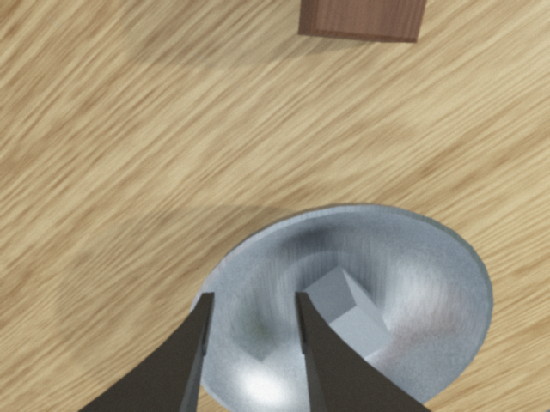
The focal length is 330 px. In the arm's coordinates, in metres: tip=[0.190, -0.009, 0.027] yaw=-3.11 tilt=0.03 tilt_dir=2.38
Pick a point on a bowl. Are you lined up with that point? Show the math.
Bowl: at (386, 260)
Where the gripper would land: (253, 239)
Error right in the image ≈ 0.085 m
Error up in the image ≈ -0.037 m
Image right, in the arm's axes = (cos(yaw), sin(yaw)) = (cos(-3.11), sin(-3.11)) = (-1.000, -0.032)
Image up, in the arm's axes = (-sin(yaw), cos(yaw)) = (0.032, -1.000)
Move = error right · image right + error up · image up = 0.085 · (-1.000, -0.032) + (-0.037) · (0.032, -1.000) = (-0.086, 0.034) m
Target = tip + move = (0.190, -0.009) + (-0.086, 0.034) = (0.104, 0.025) m
Distance to move = √((-0.086)² + 0.034²) = 0.092 m
Lined up (within 0.02 m)? 0.092 ≥ 0.02, so no
